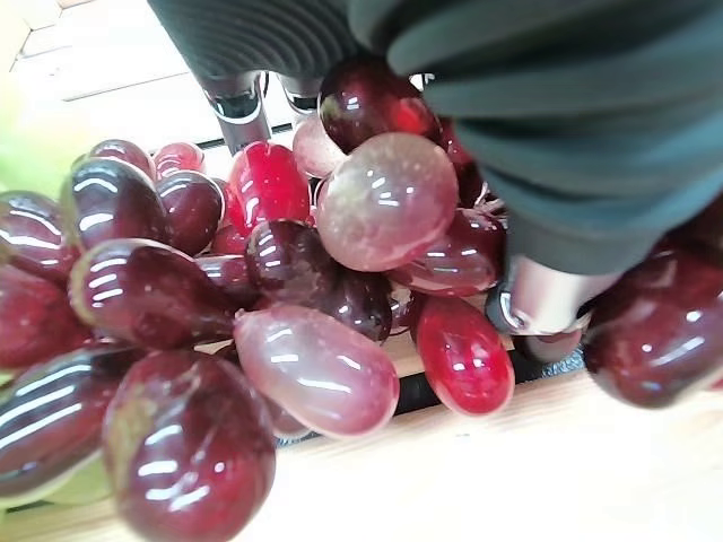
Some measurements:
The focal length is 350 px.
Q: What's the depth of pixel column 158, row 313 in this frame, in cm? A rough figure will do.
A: 7
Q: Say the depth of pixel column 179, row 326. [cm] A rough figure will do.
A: 7
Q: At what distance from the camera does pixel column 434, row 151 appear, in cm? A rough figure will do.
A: 7
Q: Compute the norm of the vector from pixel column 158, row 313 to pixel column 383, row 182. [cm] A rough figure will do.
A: 5
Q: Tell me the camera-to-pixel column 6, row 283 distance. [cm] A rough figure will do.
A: 7
